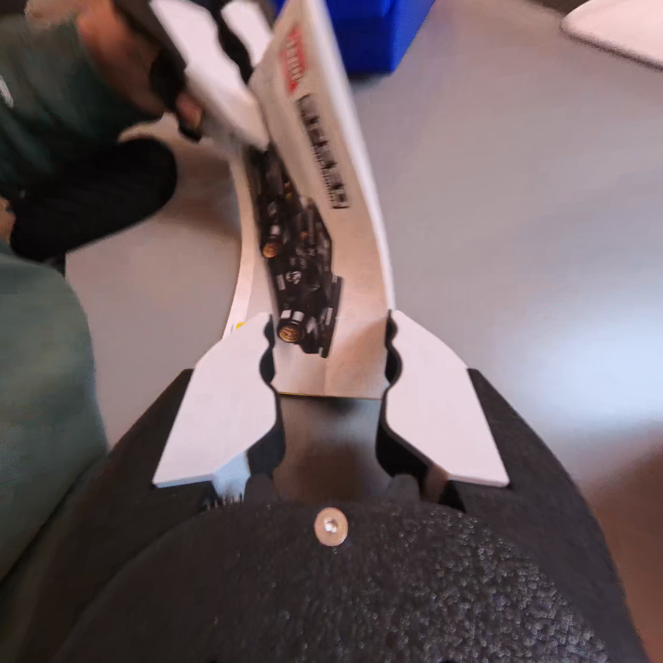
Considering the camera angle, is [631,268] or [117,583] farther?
[631,268]

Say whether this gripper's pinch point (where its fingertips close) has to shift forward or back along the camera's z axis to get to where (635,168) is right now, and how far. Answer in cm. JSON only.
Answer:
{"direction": "forward", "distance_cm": 5.4}

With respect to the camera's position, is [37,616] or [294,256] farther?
[294,256]

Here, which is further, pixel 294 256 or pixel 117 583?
pixel 294 256

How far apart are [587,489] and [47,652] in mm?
192

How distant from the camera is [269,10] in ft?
0.62

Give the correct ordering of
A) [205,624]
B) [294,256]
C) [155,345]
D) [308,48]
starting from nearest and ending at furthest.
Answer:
[205,624] → [308,48] → [294,256] → [155,345]

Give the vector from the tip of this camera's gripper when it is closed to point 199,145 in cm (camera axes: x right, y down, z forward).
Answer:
(-15.1, -20.4, 17.4)

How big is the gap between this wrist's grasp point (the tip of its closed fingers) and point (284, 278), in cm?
7.3

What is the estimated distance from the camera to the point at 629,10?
0.26m

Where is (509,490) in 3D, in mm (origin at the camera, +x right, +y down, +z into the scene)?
(38, 34, 59)

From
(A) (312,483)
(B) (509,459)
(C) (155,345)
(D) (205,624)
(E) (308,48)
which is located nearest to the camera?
(D) (205,624)

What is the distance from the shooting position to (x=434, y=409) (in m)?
0.08

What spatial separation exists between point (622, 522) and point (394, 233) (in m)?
0.20

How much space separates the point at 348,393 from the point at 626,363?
15.3 cm

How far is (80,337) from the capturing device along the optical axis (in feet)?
0.75

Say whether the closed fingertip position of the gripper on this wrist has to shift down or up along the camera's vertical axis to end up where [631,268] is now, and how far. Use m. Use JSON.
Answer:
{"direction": "up", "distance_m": 0.031}

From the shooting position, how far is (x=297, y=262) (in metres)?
0.19

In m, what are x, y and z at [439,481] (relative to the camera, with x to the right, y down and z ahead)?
(0.025, 0.035, 0.065)

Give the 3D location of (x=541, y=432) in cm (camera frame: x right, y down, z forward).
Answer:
(11.1, 5.4, 14.7)

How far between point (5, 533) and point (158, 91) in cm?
28.1

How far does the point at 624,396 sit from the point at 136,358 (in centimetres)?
31.4

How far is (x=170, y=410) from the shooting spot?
7.7cm

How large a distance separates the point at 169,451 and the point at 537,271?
220 mm

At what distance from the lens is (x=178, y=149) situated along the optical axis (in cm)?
32.3

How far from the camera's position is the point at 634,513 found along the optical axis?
12.8 centimetres

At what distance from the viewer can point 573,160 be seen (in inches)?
8.33
